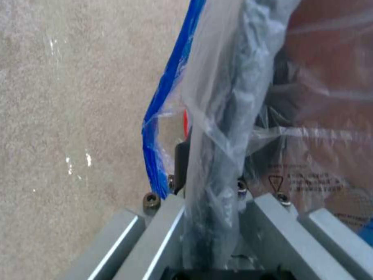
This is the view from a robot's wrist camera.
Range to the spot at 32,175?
13.3in
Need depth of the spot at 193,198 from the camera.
3.2in
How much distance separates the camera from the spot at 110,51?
13.6in
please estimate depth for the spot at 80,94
13.5in
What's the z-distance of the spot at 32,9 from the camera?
12.6in
